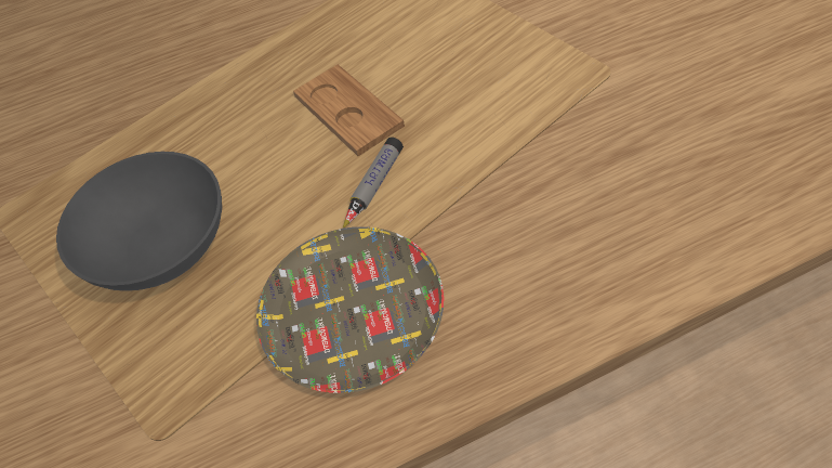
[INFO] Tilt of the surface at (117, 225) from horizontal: 35°
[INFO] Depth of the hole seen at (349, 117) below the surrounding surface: 0.8 cm
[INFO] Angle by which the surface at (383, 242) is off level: 36°
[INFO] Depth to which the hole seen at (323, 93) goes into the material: 0.4 cm
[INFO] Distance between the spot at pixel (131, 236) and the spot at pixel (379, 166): 23.6 cm
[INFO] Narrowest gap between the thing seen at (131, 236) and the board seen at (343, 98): 13.0 cm
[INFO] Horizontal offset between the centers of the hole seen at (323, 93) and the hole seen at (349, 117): 4.6 cm
